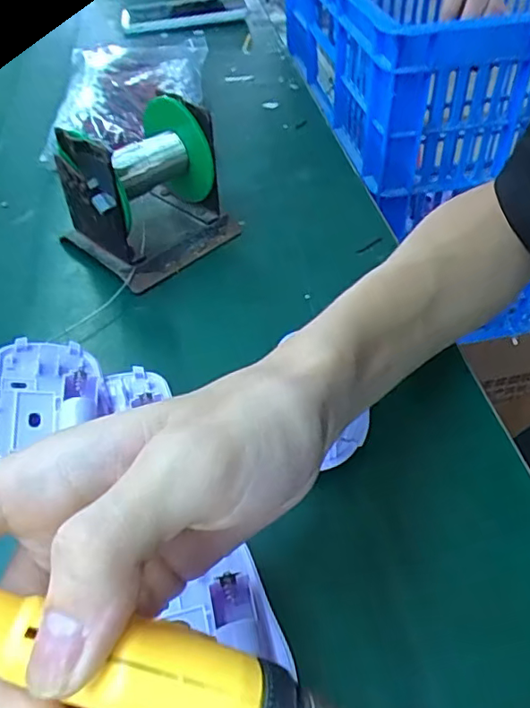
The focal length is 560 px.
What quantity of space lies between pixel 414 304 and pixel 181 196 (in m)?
0.212

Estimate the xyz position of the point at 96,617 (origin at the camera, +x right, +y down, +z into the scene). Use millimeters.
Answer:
(-35, 55, 117)

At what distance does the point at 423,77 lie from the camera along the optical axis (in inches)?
19.06

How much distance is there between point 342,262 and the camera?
15.01 inches

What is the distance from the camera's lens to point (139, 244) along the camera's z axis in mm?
364

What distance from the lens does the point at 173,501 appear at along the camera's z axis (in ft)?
0.422

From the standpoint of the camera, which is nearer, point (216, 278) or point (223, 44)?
point (216, 278)

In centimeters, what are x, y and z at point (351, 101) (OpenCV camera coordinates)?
(9.3, -27.0, 60.5)

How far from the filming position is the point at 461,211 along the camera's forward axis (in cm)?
32.5

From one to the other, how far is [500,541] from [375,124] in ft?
1.381

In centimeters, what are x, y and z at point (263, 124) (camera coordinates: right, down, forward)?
(-0.1, -21.1, 51.7)

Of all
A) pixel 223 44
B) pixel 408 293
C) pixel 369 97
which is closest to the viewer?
pixel 408 293

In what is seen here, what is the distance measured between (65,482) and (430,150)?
0.505 metres

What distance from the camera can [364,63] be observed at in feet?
1.742

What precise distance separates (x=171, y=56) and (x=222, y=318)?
29.5 cm

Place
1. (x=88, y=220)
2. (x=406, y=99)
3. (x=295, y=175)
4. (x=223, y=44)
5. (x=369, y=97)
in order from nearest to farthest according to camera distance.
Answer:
(x=88, y=220)
(x=295, y=175)
(x=406, y=99)
(x=369, y=97)
(x=223, y=44)

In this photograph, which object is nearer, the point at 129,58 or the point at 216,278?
the point at 216,278

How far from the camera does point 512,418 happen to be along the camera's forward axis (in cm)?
100.1

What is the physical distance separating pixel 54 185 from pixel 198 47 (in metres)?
0.240

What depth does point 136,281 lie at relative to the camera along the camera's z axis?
13.97 inches

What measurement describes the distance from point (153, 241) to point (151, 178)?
0.039 meters

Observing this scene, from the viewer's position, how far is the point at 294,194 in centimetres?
43.2

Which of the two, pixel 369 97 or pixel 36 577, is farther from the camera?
pixel 369 97
